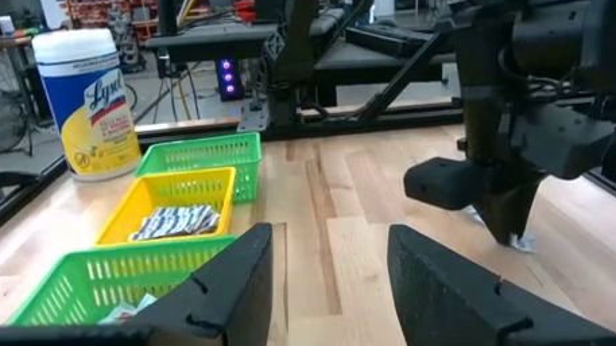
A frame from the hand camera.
[request] How much deeper does the spot at column 119, row 168 sit in the image than the spot at column 182, row 317 in inches? Round it. Leave out the unit.
[reply] 21
[request] Tell me how far into the scene the spot at column 591, row 272 sits, measured from the camera. Answer in inches. Round it. Leave out the unit.
[reply] 13
[request] How much farther from the camera is the spot at column 169, row 199 than the spot at column 282, row 295 in inches? Round it. Leave out the unit.
[reply] 7
[request] What's the camera's distance to the spot at column 330, row 190 in inches? Round it. Leave out the unit.
[reply] 19
